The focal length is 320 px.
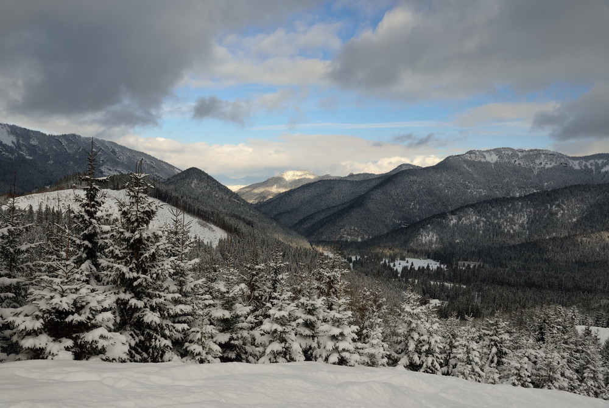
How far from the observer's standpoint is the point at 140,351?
1730 centimetres

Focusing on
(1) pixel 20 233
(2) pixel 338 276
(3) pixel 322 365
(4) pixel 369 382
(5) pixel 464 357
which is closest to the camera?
(4) pixel 369 382

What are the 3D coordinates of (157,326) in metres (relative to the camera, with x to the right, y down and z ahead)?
(-8.06, 6.71, 17.47)

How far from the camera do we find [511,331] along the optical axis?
61.3 m

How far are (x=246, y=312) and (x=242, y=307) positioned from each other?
0.55 meters

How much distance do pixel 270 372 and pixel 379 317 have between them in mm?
34102

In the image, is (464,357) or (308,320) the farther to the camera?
(464,357)

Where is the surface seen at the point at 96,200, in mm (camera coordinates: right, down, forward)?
(-12585, -221, 19281)

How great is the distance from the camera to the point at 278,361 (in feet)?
74.3

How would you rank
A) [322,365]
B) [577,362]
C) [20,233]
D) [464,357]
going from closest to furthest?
[322,365] → [20,233] → [464,357] → [577,362]

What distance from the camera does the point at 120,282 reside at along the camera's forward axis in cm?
1738

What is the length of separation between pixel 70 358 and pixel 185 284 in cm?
738

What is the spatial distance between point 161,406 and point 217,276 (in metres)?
18.3

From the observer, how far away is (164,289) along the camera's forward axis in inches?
762

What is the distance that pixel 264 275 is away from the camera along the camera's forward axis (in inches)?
1189

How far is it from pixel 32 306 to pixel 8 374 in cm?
536

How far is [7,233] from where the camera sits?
19609 millimetres

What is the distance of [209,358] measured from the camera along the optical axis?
19.1 m

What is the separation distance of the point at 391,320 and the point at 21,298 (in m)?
50.6

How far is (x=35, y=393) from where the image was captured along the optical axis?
8.25m

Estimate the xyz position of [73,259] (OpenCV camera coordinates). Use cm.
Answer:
(-1299, 316, 1795)

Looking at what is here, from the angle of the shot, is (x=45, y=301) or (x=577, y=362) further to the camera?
(x=577, y=362)

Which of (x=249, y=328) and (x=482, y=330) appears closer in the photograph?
(x=249, y=328)
